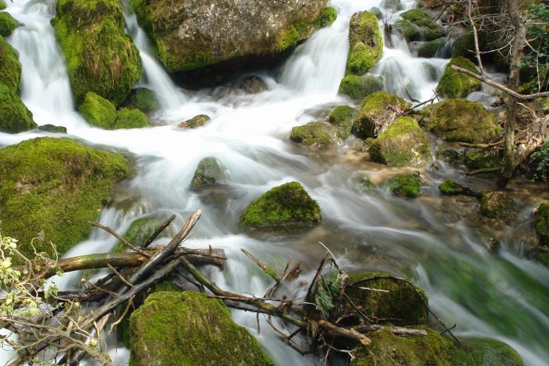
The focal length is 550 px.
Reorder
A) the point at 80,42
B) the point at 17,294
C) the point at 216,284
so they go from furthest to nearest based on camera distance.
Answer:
1. the point at 80,42
2. the point at 216,284
3. the point at 17,294

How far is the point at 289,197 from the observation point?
6446mm

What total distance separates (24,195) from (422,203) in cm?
474

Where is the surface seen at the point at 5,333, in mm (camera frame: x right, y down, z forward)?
(-2364, 1317, 4493)

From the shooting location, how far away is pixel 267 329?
192 inches

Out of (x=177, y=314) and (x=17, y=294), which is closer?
(x=17, y=294)

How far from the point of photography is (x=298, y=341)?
4829mm

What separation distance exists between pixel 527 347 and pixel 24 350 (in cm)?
435

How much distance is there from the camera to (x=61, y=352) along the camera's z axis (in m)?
4.29

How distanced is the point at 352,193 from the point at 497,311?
91.7 inches

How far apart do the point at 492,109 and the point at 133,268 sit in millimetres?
6603

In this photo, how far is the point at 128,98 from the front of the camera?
373 inches

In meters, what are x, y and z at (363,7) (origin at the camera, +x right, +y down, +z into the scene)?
(1.93, -3.96, 13.17)

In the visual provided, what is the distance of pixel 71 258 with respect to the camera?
4.76m

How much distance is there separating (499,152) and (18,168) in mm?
6147

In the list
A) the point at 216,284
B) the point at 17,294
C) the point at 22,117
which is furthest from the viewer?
the point at 22,117

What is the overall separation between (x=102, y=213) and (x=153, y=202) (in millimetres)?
620

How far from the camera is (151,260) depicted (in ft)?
15.6

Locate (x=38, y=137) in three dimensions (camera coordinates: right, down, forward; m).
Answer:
(-2.88, -0.56, 6.41)

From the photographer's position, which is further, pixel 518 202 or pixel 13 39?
pixel 13 39

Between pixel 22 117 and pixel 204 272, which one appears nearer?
pixel 204 272

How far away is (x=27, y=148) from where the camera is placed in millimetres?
6002

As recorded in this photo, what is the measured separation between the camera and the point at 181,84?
10292 millimetres
